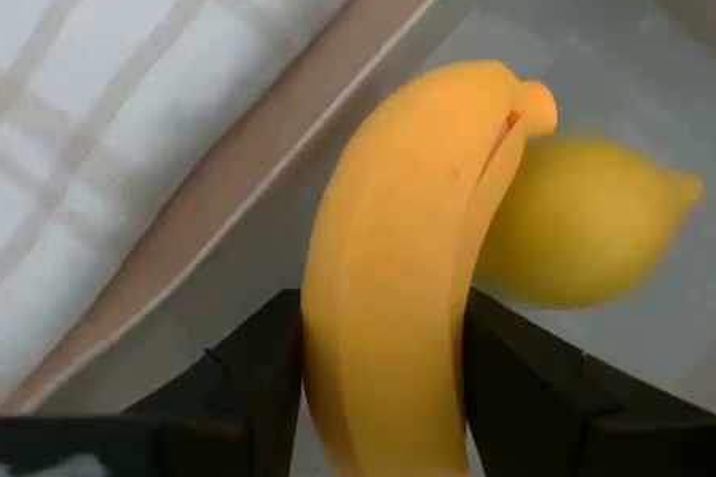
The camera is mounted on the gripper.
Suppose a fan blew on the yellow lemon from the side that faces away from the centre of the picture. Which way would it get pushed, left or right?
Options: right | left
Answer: left
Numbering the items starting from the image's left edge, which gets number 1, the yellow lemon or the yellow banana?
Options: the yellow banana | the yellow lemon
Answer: the yellow banana
